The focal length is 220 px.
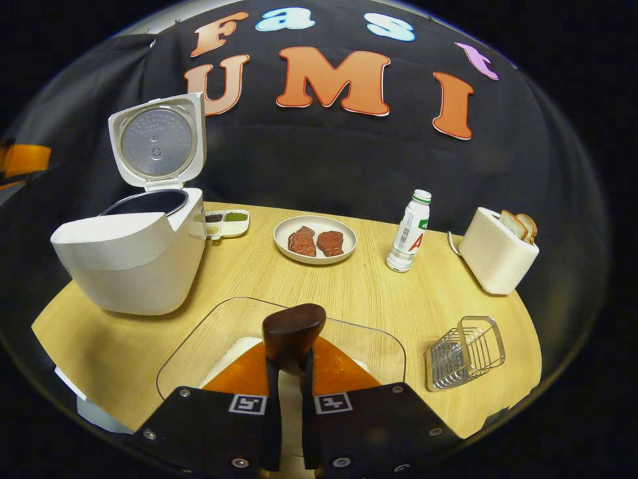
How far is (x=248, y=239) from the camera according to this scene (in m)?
0.52

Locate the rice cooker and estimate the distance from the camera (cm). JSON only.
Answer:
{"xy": [127, 266], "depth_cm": 17.4}

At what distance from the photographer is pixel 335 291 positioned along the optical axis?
378 mm

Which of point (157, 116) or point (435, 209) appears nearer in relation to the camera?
point (157, 116)

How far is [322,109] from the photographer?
0.56m

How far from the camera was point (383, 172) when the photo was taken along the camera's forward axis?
65.9cm

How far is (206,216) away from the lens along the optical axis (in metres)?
0.59

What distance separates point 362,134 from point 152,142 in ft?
1.92

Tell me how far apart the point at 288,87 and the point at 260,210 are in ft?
1.61

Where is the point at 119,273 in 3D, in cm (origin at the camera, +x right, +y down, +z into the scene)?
(-23.8, 4.5, 17.0)

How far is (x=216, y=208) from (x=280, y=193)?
23.7 cm

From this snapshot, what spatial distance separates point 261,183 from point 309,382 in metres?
0.74

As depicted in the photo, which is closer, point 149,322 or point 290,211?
point 149,322

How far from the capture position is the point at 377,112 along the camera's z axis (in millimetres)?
547

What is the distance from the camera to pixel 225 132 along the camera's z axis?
604mm

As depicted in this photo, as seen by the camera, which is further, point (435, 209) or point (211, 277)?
point (435, 209)

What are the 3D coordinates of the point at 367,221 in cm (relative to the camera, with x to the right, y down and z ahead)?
(15.8, -6.5, 68.4)

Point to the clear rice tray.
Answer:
(193, 339)

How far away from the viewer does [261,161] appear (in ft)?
2.20

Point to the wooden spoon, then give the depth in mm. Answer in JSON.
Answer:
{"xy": [293, 330], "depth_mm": 83}
